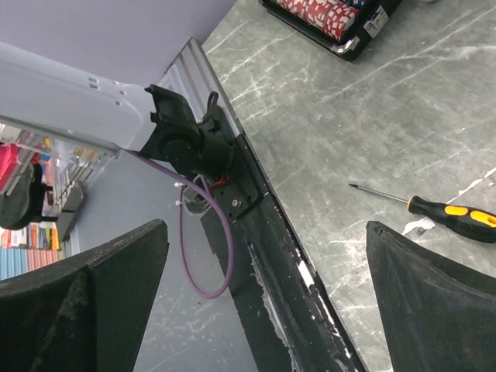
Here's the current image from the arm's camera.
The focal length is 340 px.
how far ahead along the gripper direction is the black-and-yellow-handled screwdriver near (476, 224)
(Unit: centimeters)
approx. 7.1 cm
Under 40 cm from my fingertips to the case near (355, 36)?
yes
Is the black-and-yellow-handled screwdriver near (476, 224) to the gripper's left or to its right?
right
